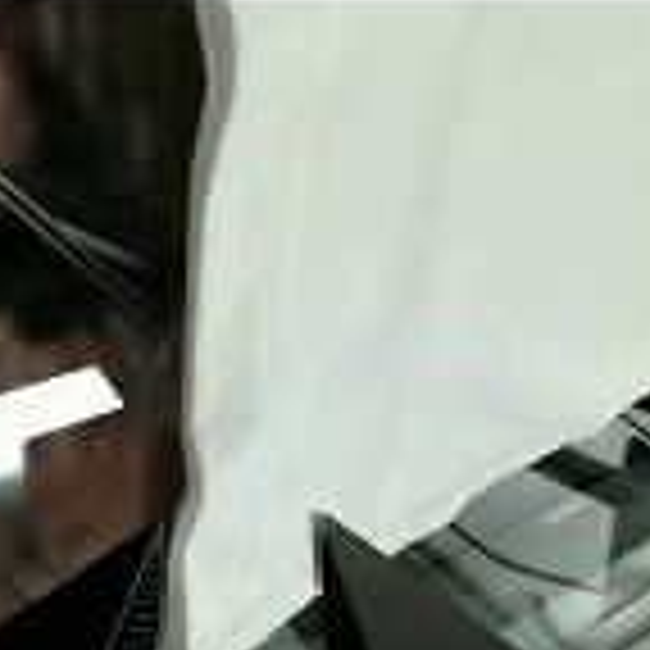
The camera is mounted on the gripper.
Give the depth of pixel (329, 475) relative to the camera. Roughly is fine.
approx. 314 mm
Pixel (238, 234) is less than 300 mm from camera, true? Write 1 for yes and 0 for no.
1
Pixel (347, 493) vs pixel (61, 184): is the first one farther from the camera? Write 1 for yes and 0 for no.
1
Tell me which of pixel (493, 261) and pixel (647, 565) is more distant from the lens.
pixel (647, 565)
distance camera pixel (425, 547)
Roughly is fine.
approx. 379 mm
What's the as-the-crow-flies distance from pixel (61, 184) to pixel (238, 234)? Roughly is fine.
approx. 47 mm
